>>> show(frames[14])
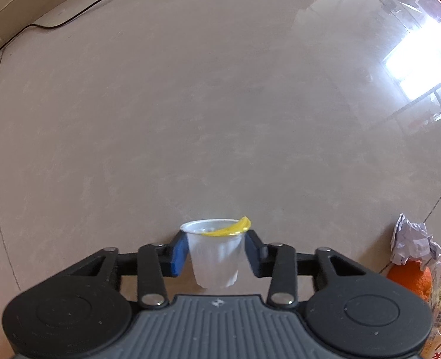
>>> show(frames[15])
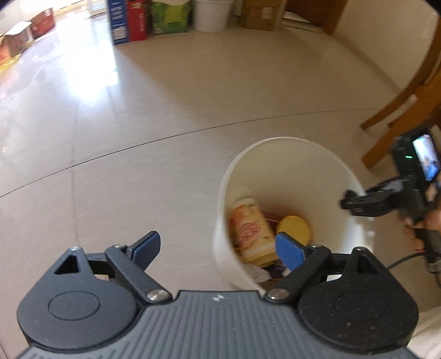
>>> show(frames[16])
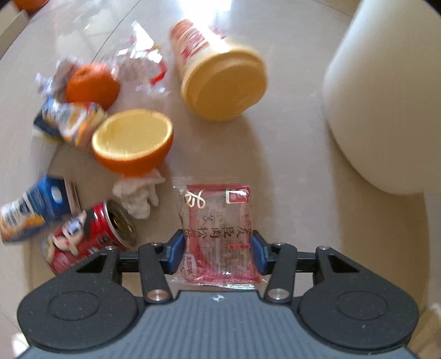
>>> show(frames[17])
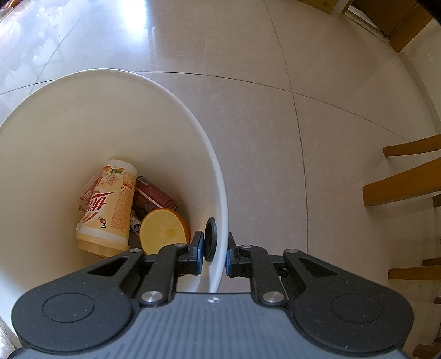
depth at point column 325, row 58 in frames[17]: 60.9 centimeters
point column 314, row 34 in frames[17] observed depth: 64.3 centimeters
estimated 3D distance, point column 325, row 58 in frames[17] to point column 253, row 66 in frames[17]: 37.7 centimeters
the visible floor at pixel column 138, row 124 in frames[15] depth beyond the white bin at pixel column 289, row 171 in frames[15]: 25.5 centimeters
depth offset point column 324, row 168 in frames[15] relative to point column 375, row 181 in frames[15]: -35.0 centimeters
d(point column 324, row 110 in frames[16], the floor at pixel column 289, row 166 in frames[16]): 9.8 centimeters
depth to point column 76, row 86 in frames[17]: 13.1 centimeters
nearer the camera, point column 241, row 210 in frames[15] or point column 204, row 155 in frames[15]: point column 241, row 210 in frames[15]
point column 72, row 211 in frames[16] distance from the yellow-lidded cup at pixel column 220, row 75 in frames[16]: 19.7 centimeters
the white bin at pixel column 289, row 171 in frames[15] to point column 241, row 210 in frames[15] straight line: 11.1 centimeters
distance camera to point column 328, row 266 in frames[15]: 8.5 centimeters
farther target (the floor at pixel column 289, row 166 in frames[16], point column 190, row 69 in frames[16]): the floor at pixel column 289, row 166 in frames[16]
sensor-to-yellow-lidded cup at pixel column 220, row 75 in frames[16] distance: 16.2 centimeters
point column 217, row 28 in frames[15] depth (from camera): 101.8 centimeters
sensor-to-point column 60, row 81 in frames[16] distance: 18.5 centimeters
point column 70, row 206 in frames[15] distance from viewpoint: 45.0 centimeters
